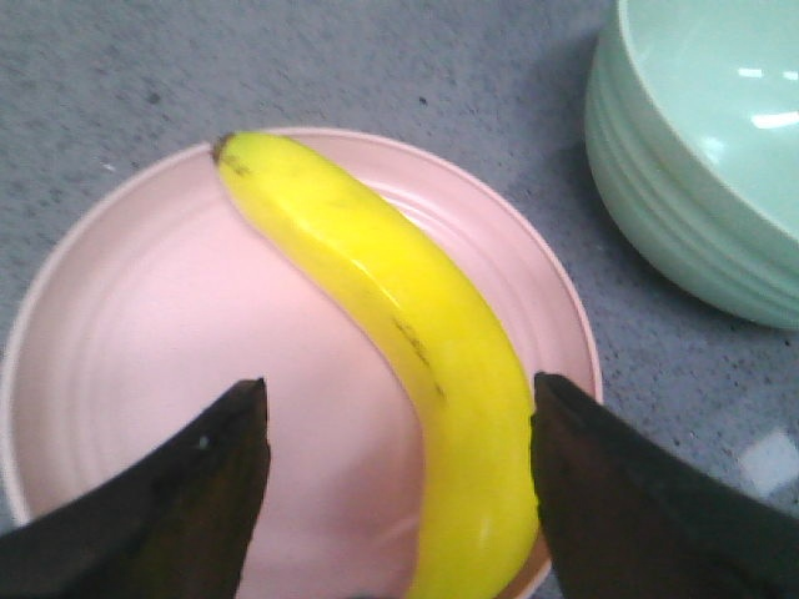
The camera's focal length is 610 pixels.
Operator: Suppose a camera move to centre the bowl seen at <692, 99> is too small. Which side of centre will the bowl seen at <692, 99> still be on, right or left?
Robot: right
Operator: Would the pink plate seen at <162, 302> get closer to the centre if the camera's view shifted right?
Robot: no
